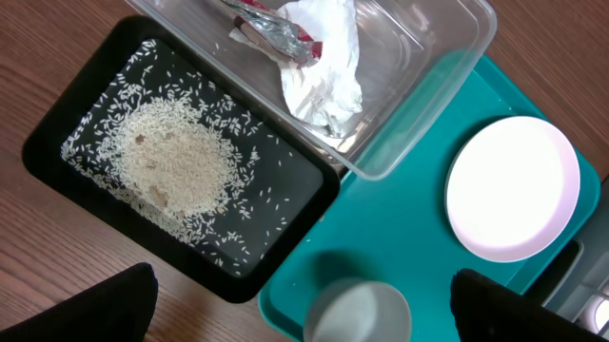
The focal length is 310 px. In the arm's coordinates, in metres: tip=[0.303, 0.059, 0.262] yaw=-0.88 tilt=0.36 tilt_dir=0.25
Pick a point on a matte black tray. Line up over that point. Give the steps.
Matte black tray: at (282, 177)
Where the gripper would land: (267, 171)
Gap right in the picture ≈ 0.017 m
Gap up in the picture ≈ -0.008 m
Picture right, in the arm's axes = (cos(yaw), sin(yaw)) = (cos(-0.88), sin(-0.88)) = (0.637, -0.771)
Picture up, in the arm's axes = (-sin(yaw), cos(yaw)) = (0.771, 0.637)
Move = gap right × picture right + gap up × picture up = 0.017 × (0.637, -0.771) + (-0.008) × (0.771, 0.637) = (0.005, -0.018) m
Goal = tip + move = (0.303, 0.059) + (0.005, -0.018) = (0.308, 0.041) m
Distance to move = √(0.005² + (-0.018)²) = 0.019 m
Lined up before the move (within 0.02 m)? 0.019 < 0.02, so yes
